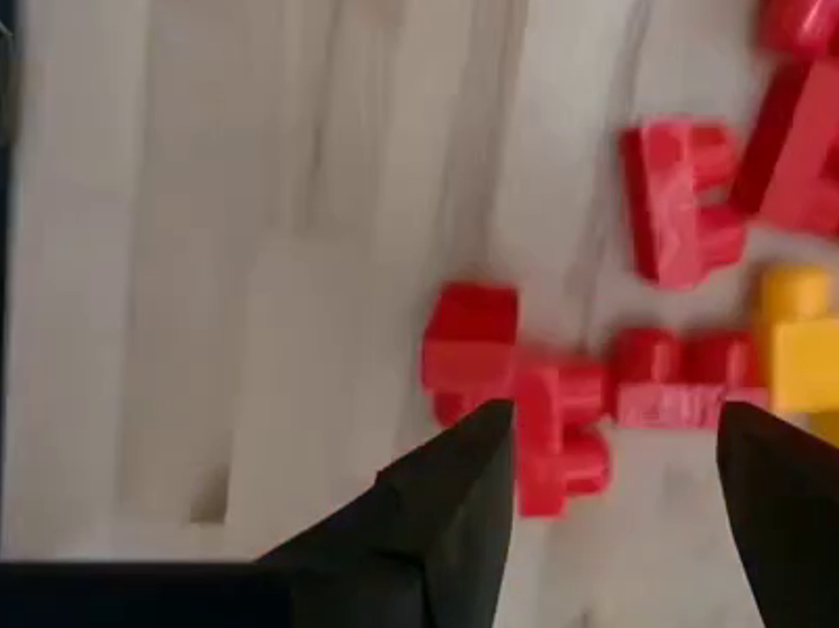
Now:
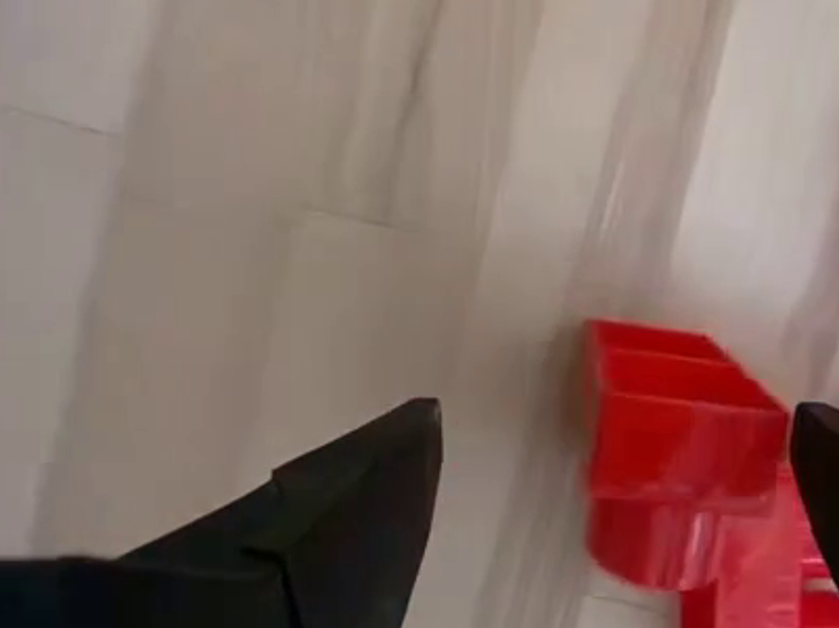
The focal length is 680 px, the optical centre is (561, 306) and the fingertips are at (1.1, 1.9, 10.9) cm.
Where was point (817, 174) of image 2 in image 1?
[577, 184]
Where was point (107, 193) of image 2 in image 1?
[131, 232]
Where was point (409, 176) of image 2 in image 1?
[322, 208]
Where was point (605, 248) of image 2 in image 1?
[448, 242]
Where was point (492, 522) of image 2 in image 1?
[391, 428]
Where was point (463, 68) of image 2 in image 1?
[347, 134]
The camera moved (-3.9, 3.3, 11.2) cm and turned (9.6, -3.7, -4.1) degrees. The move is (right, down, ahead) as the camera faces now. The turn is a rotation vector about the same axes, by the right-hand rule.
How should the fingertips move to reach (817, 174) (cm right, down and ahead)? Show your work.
Match in image 1: (577, 184)
Lens distortion: small
With the camera's turn undone = (577, 184) rotated by (-9.6, 3.7, 4.1) degrees = (625, 302)
Disparity in x = 625 - 817 = -192 px
Pixels from centre = 625 - 561 = 64 px
Depth = (focal length * move right - pixels from centre * move ahead) / disparity = (680 * (-3.9) - 64 * 11.2) / (-192) = (-2652 - 716.8) / (-192) = -3368.8 / (-192) = 17.5 cm
Right of the camera = (x - centre x) * depth / focal length = (817 - 561) * 17.5 / 680 = 6.6 cm
Down from the camera = (y - centre y) * depth / focal length = (174 - 306) * 17.5 / 680 = -3.4 cm
Offset = (right, down, depth) - fingertips = (6.6, -3.4, 17.5) - (1.1, 1.9, 10.9) = (5.5, -5.3, 6.6) cm
Between the fingers? no
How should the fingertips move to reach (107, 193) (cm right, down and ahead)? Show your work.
Match in image 1: (131, 232)
Lens distortion: small
With the camera's turn undone = (131, 232) rotated by (-9.6, 3.7, 4.1) degrees = (195, 319)
Disparity in y = 319 - 193 = 126 px
Pixels from centre = 319 - 306 = 13 px
Depth = (focal length * move down - pixels from centre * move ahead) / disparity = (680 * 3.3 - 13 * 11.2) / 126 = (2244 - 145.6) / 126 = 2098.4 / 126 = 16.7 cm
Right of the camera = (x - centre x) * depth / focal length = (107 - 561) * 16.7 / 680 = -11.1 cm
Down from the camera = (y - centre y) * depth / focal length = (193 - 306) * 16.7 / 680 = -2.8 cm
Offset = (right, down, depth) - fingertips = (-11.1, -2.8, 16.7) - (1.1, 1.9, 10.9) = (-12.2, -4.7, 5.8) cm
Between the fingers? no
